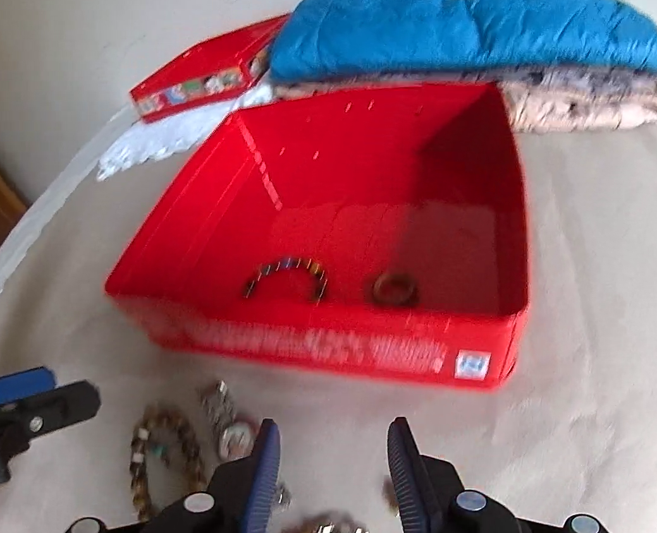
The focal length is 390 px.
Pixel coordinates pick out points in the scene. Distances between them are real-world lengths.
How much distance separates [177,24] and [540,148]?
74.7 centimetres

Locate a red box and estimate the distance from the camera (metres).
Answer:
(333,341), 0.185 metres

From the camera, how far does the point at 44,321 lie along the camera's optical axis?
34.7 centimetres

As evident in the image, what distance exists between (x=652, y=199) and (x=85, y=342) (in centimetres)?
51.2

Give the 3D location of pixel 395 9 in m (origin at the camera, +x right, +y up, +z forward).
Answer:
(0.073, 0.300, 0.370)

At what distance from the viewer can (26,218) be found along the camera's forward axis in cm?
60.8

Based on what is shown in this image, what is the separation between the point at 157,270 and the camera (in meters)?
0.277

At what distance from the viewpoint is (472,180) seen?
11.76 inches

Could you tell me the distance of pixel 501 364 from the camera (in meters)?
0.164

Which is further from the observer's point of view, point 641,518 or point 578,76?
point 578,76

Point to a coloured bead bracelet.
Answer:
(288, 276)

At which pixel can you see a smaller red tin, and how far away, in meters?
(201, 79), 0.503 meters

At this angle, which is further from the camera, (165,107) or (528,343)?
(165,107)

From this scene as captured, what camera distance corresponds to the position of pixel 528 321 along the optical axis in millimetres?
206

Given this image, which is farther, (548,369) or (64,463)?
(64,463)

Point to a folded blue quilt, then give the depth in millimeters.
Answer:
[466, 26], 335 millimeters

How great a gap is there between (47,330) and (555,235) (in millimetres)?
477

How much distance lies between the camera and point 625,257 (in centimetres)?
21.4

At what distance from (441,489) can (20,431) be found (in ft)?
0.502

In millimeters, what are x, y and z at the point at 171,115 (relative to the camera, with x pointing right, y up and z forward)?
(-233, 236, 525)

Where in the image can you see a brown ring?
[394,289]

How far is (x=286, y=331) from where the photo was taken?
0.190m

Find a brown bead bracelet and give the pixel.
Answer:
[162,460]
